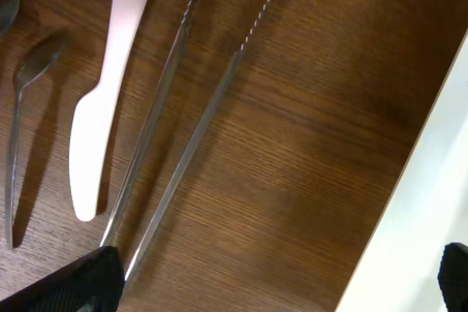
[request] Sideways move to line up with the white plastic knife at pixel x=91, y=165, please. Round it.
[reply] Left 4 inches.
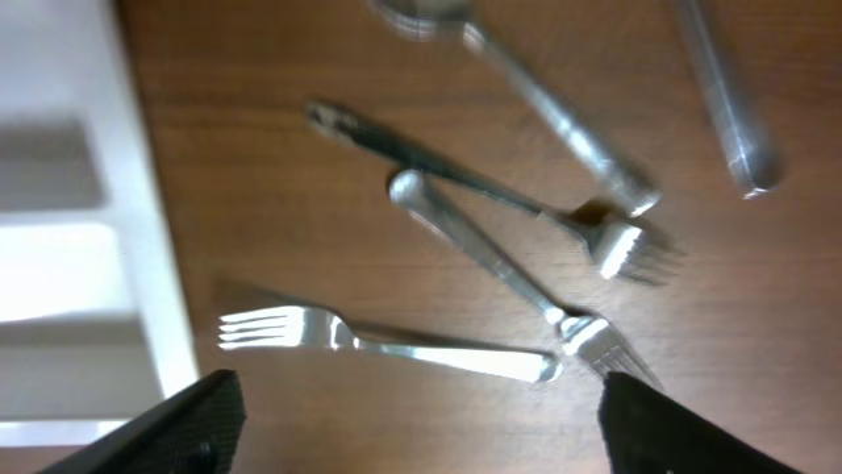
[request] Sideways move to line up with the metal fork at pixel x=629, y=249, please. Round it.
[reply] Right 4 inches.
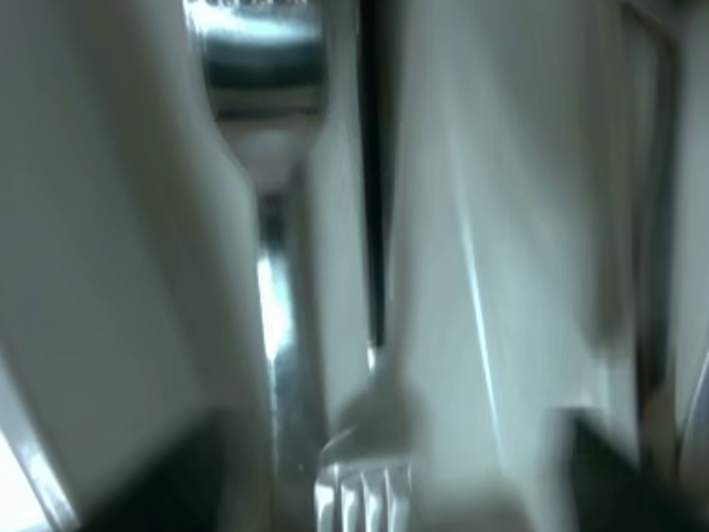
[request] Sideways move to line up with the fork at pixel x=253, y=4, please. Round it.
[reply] Left 1 inch.
